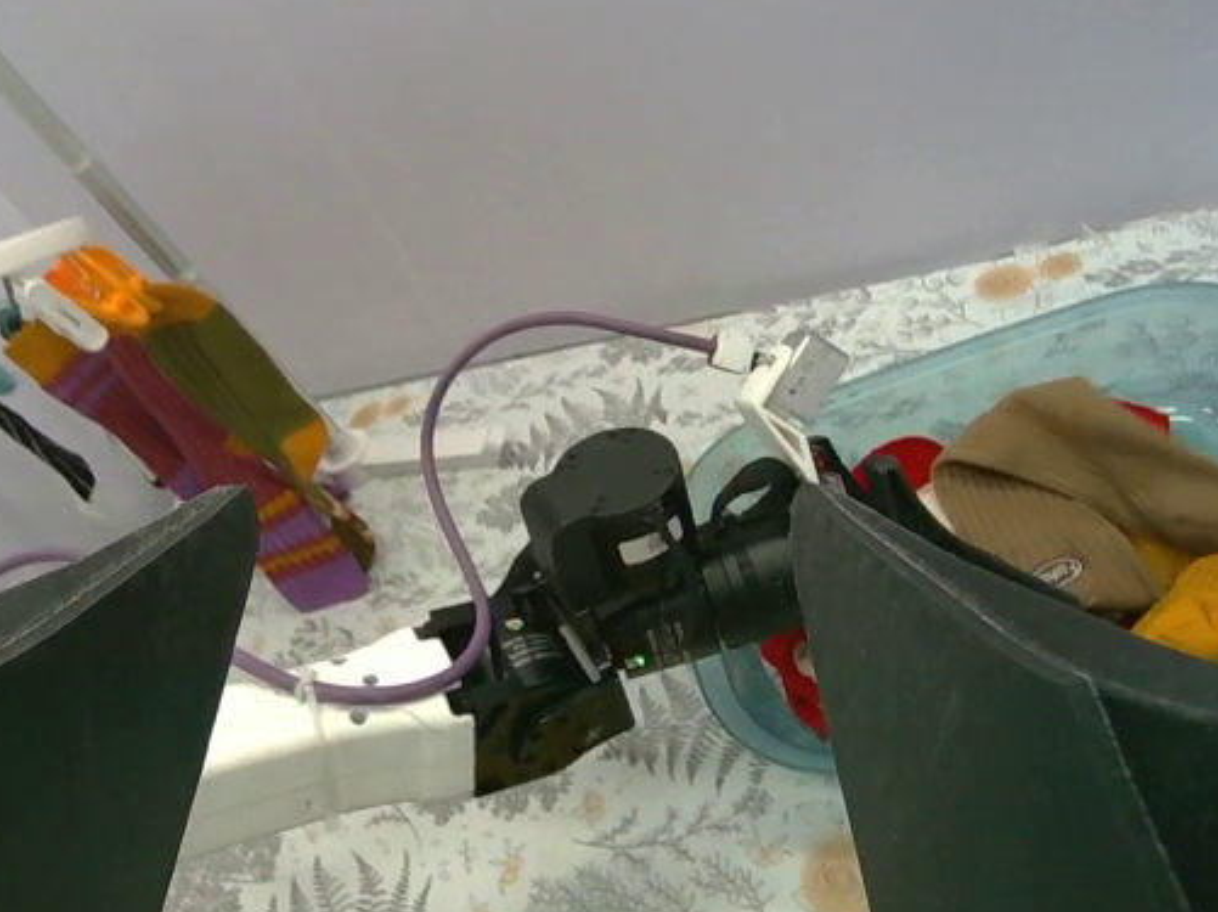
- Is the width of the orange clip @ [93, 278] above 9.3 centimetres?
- No
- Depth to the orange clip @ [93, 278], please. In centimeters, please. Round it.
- Around 59 centimetres
